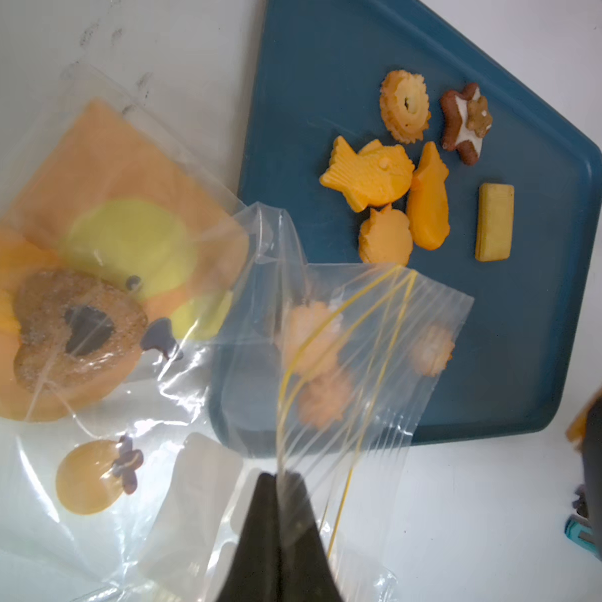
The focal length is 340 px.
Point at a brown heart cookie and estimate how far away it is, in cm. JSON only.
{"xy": [83, 322], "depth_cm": 14.5}
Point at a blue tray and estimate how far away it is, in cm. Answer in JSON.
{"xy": [334, 44], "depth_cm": 19.2}
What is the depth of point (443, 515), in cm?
30.0
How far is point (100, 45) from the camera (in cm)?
14.5
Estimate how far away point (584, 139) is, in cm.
31.2
